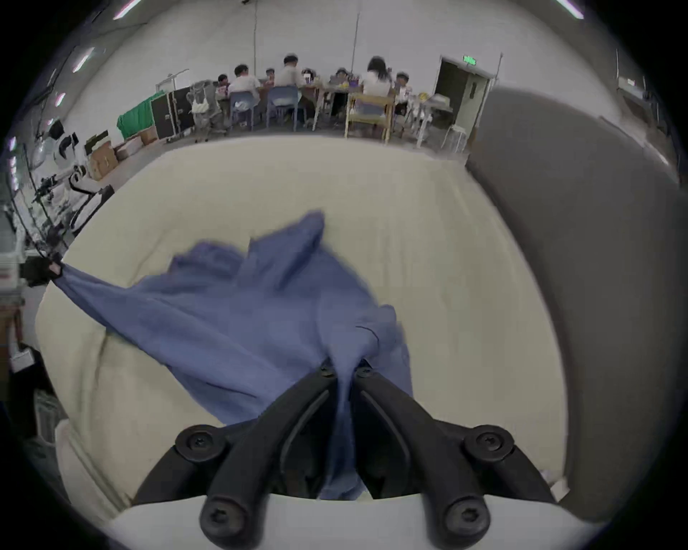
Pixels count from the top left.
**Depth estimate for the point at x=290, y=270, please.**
328 mm.

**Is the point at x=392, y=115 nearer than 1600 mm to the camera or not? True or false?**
False.

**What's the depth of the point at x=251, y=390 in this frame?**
174 mm.

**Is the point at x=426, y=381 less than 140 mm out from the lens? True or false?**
False.

